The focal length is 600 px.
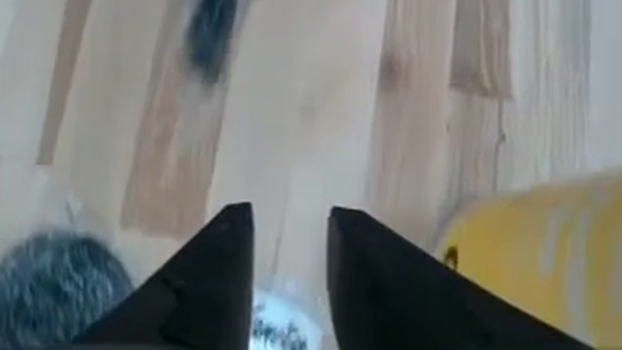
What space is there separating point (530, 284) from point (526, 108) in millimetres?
168

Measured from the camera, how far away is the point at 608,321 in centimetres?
20.0

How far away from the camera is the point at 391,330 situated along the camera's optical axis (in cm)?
7.7

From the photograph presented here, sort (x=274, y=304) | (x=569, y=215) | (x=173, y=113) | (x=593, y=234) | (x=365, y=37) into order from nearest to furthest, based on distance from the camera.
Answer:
(x=593, y=234) → (x=569, y=215) → (x=274, y=304) → (x=173, y=113) → (x=365, y=37)

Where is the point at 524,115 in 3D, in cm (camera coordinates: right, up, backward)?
(12.7, 3.7, -38.0)

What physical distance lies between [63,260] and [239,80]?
0.140m

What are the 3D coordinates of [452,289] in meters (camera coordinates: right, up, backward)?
(0.016, -0.013, -0.076)

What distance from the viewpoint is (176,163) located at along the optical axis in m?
0.334

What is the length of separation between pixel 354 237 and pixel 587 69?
352mm

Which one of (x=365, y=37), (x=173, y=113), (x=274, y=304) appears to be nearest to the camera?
(x=274, y=304)

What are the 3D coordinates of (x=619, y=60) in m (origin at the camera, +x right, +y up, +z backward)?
(0.192, 0.073, -0.398)

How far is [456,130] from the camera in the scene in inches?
14.56

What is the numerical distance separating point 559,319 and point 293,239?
152 millimetres

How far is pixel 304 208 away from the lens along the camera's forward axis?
1.132 feet

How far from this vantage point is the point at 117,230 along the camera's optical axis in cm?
32.3

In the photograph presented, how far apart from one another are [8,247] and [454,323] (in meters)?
0.302

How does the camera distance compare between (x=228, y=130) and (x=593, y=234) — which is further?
(x=228, y=130)

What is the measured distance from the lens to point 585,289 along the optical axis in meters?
0.210

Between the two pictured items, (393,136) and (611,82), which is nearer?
(393,136)

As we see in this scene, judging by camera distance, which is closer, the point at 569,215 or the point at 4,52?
the point at 569,215

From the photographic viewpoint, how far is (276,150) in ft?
1.138

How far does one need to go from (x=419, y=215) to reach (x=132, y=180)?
164 mm

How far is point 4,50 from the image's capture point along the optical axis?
324 millimetres
